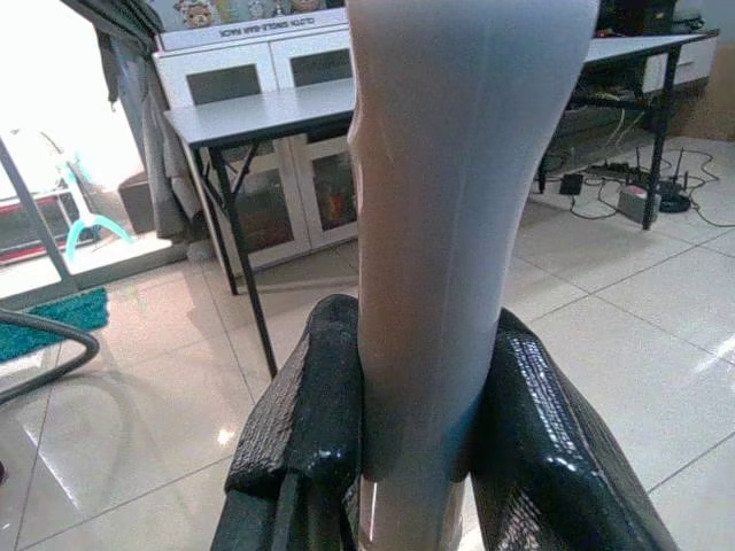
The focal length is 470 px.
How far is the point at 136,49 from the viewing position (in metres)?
1.532

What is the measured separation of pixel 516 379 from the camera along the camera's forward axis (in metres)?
0.066

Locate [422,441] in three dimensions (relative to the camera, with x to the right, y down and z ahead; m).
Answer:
(0.007, 0.024, 0.069)

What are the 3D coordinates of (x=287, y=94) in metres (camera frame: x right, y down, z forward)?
(-0.238, -0.506, 1.313)

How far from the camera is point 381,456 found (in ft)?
0.241

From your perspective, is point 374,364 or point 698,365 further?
point 698,365

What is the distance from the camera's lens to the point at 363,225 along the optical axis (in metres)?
0.060

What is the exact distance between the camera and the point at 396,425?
0.068m

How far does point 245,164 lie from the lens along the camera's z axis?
3.372 ft

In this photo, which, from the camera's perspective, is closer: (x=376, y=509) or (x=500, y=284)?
(x=500, y=284)

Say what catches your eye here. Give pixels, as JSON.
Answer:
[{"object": "handle", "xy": [454, 231]}]

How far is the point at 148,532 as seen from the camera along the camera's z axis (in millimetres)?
896

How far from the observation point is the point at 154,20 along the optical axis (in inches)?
61.24

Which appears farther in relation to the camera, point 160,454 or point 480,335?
point 160,454

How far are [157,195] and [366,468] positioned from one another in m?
1.763

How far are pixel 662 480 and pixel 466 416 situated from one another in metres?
1.009

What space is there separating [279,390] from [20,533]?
120.8cm
